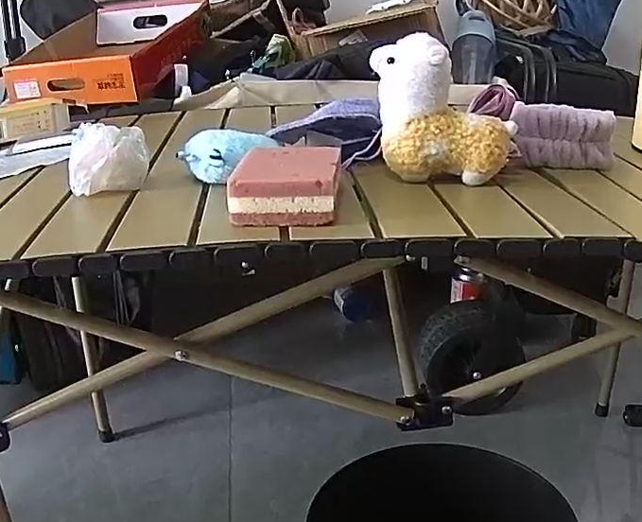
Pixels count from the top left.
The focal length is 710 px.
Operator: depth of point [312, 173]
Answer in millimeters. A rough figure will do. Don't use digits.
Robot: Four hundred eighty-one millimetres.
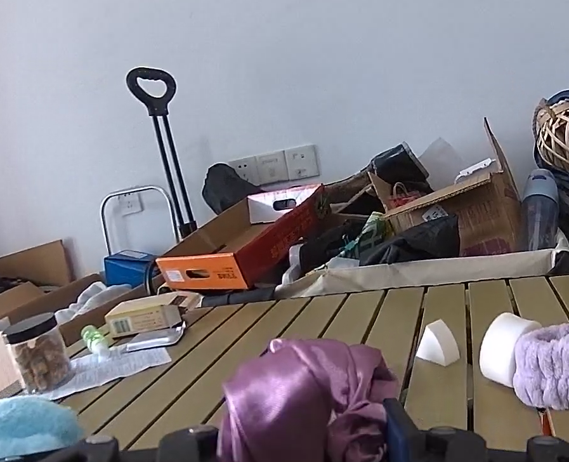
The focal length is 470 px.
Operator: depth of point [385, 72]
Answer in millimeters. A rough figure will do. Don't use digits.
Robot: One thousand one hundred seventy-four millimetres.
